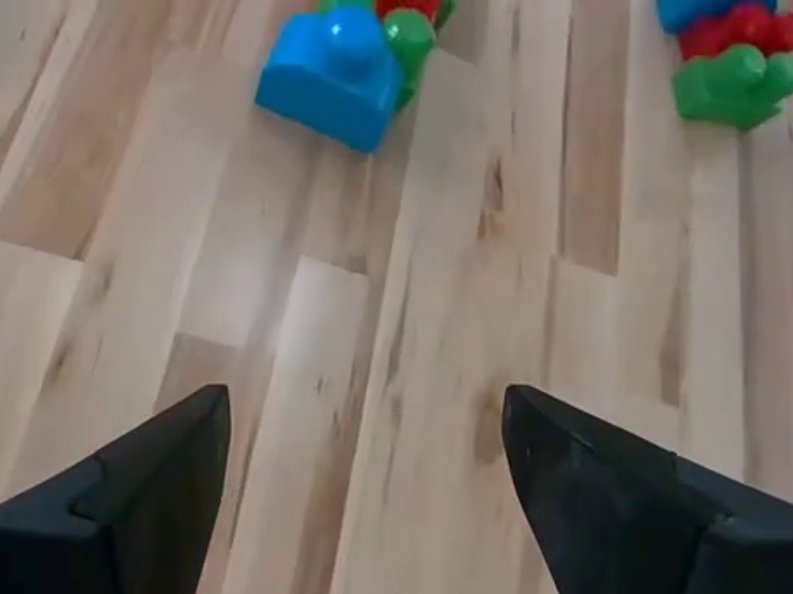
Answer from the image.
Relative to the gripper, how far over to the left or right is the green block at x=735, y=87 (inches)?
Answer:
right: 9.3
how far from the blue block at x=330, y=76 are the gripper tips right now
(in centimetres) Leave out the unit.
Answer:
18.0
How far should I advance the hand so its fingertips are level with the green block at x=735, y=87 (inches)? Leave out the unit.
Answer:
10.3
